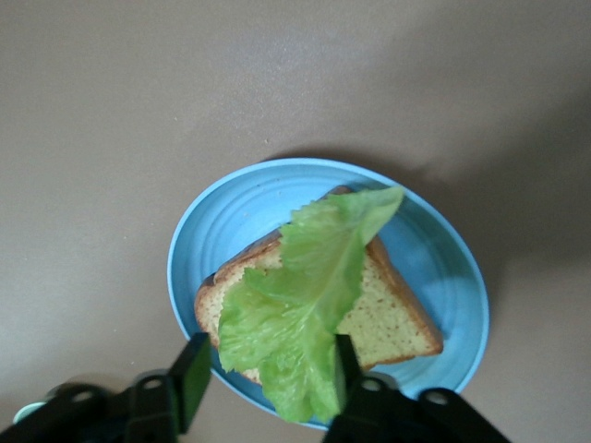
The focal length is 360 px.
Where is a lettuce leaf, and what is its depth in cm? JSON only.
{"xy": [282, 313], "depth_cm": 18.2}
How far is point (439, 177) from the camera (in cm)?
19.6
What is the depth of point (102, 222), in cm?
27.9
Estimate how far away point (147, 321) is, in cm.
31.1
